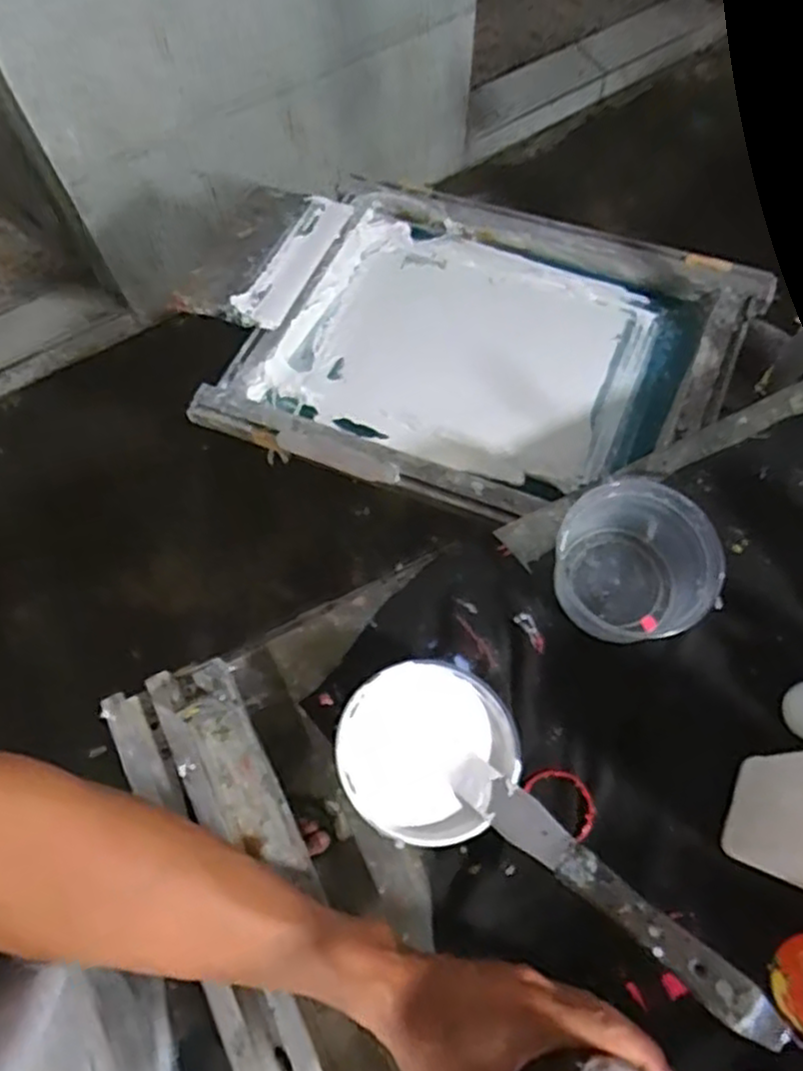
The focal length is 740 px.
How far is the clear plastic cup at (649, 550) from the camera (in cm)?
55.7
